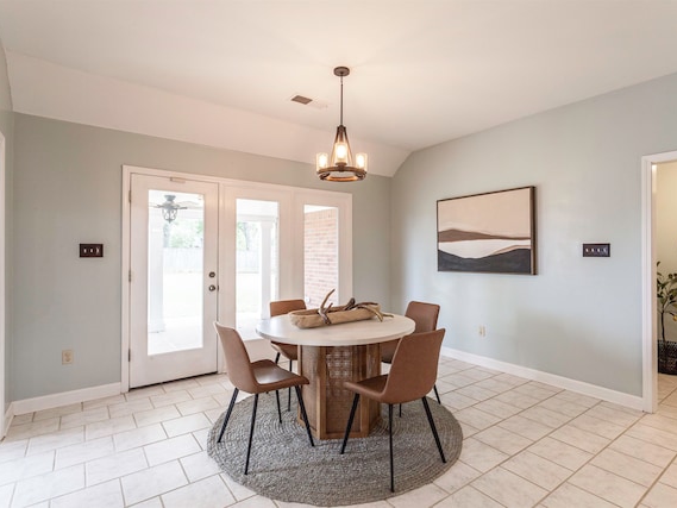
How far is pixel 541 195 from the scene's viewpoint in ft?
11.6

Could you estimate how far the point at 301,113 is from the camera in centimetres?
364

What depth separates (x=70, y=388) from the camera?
10.3ft

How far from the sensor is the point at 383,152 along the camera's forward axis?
4748mm

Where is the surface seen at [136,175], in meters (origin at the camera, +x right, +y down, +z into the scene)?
(-1.83, -0.71, 3.42)

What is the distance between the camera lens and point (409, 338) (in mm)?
1946

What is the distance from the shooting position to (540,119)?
3.54 meters

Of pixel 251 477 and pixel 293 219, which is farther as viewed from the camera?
pixel 293 219

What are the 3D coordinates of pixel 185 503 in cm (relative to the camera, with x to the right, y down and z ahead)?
(-77, 125, 188)

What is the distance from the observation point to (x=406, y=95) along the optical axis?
320cm

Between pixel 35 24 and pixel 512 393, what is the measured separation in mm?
4416

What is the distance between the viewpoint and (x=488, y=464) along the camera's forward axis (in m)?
2.18

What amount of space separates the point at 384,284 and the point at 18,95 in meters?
4.18

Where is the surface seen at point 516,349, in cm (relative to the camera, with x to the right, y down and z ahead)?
(183, 97, 376)

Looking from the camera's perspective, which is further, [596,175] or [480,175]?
[480,175]

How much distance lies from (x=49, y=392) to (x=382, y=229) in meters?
3.92

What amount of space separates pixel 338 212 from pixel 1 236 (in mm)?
3188

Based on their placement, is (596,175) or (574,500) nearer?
(574,500)

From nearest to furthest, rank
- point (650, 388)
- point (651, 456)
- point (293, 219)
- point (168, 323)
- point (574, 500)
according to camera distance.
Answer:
point (574, 500), point (651, 456), point (650, 388), point (168, 323), point (293, 219)

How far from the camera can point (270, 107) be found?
3.51m

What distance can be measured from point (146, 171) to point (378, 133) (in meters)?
2.43

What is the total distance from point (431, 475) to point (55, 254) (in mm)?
3244

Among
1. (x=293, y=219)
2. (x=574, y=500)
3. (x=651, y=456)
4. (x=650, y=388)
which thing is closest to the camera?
(x=574, y=500)
